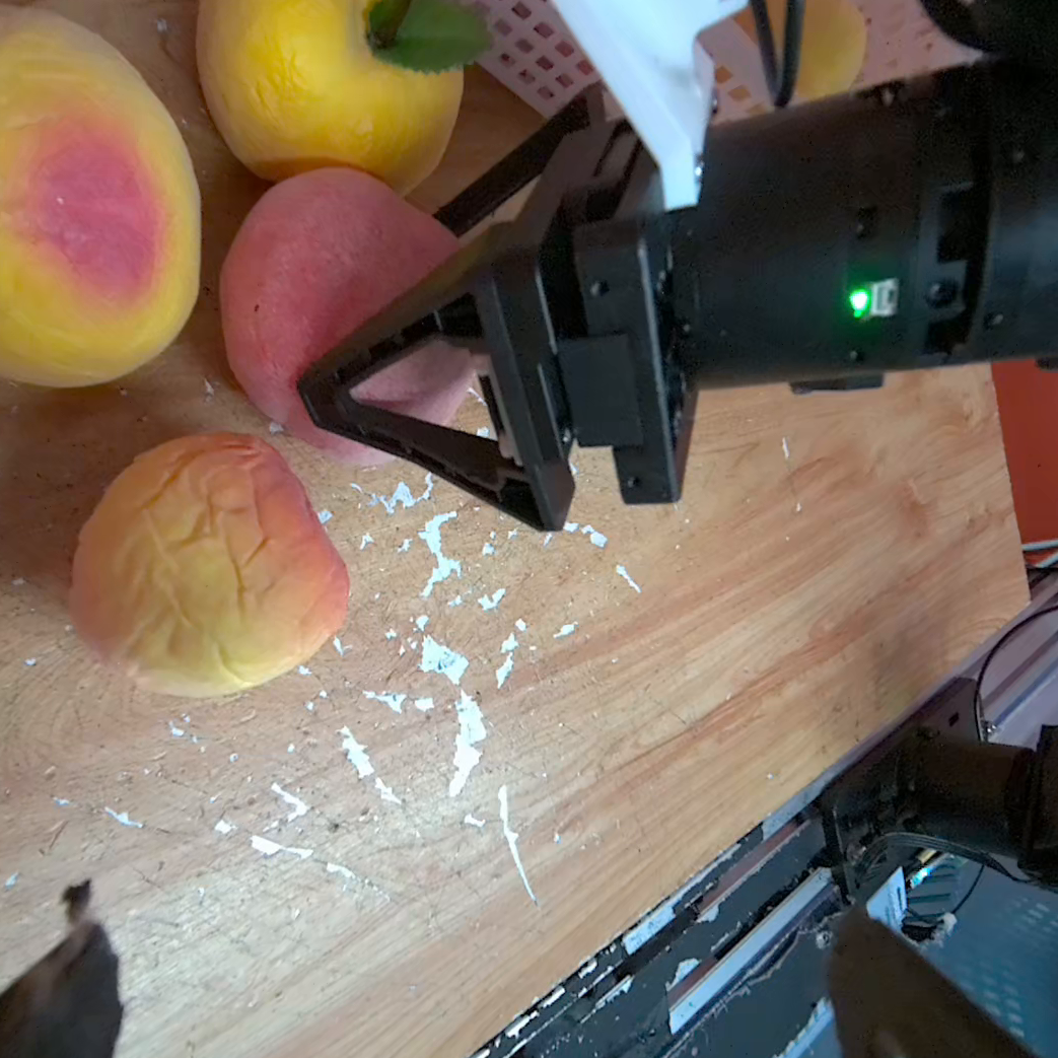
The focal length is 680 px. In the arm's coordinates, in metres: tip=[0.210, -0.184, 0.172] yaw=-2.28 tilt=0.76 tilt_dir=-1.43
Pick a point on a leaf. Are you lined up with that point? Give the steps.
Leaf: pixel (444, 37)
Going straight down, the gripper lands at: (206, 769)
Error right in the image ≈ 0.043 m
Error up in the image ≈ 0.200 m
Image right, in the arm's axes = (cos(yaw), sin(yaw)) = (cos(-2.28), sin(-2.28)) = (-0.651, -0.759)
Image up, in the arm's axes = (-sin(yaw), cos(yaw)) = (0.759, -0.651)
Move = error right * image right + error up * image up = 0.043 * (-0.651, -0.759) + 0.200 * (0.759, -0.651) = (0.124, -0.163) m
New position = tip + move = (0.210, -0.184) + (0.124, -0.163) = (0.334, -0.347) m
Length of the move = sqrt(0.124^2 + (-0.163)^2) = 0.205 m
Lined up (within 0.02 m)? 0.205 >= 0.02, so no
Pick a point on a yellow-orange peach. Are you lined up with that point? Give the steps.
Yellow-orange peach: pixel (208, 581)
Going straight down, the gripper lands at: (206, 769)
Error right in the image ≈ -0.015 m
Error up in the image ≈ 0.054 m
Image right, in the arm's axes = (cos(yaw), sin(yaw)) = (cos(-2.28), sin(-2.28)) = (-0.651, -0.759)
Image up, in the arm's axes = (-sin(yaw), cos(yaw)) = (0.759, -0.651)
Move = error right * image right + error up * image up = -0.015 * (-0.651, -0.759) + 0.054 * (0.759, -0.651) = (0.051, -0.024) m
New position = tip + move = (0.210, -0.184) + (0.051, -0.024) = (0.261, -0.208) m
Length of the move = sqrt(0.051^2 + (-0.024)^2) = 0.056 m
Lined up (within 0.02 m)? 0.056 >= 0.02, so no
